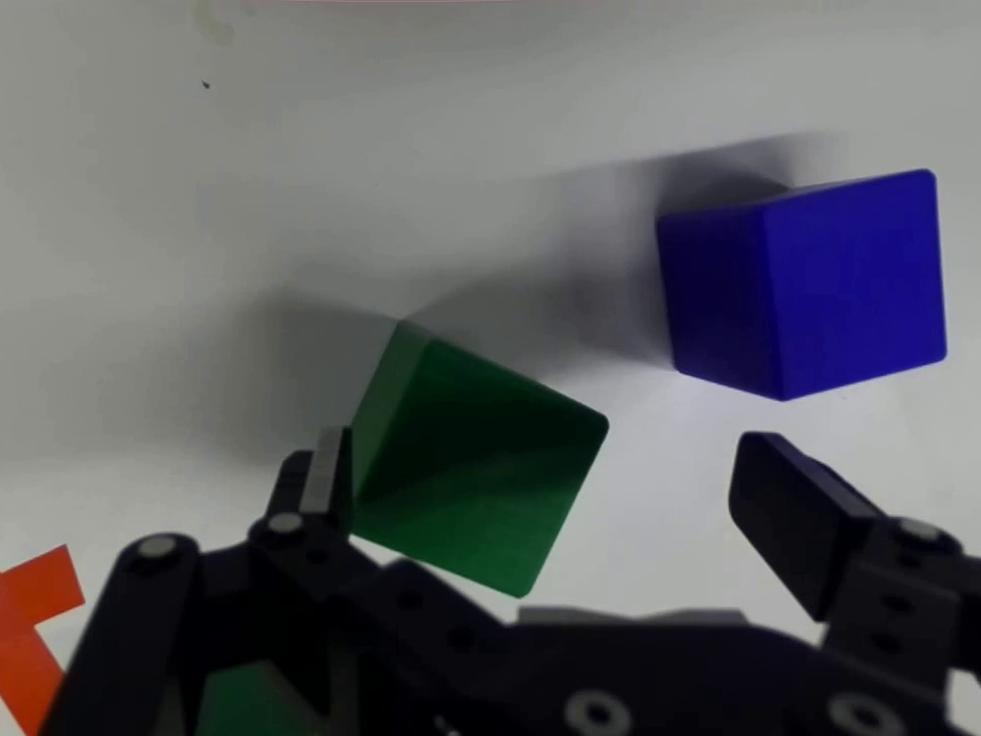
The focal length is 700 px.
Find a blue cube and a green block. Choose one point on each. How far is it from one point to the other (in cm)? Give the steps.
Blue cube: at (801, 272), depth ≈ 17.0 cm
Green block: at (478, 443), depth ≈ 16.2 cm
Offset in the image plane ≈ 8.9 cm
Depth offset = 17.0 − 16.2 = 0.8 cm
Distance = √(offset in the image plane² + depth offset²) = √(8.9² + 0.8²) = 8.9 cm
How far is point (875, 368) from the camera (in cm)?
17.7
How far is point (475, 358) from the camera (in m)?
0.161
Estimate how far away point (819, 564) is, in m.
0.128
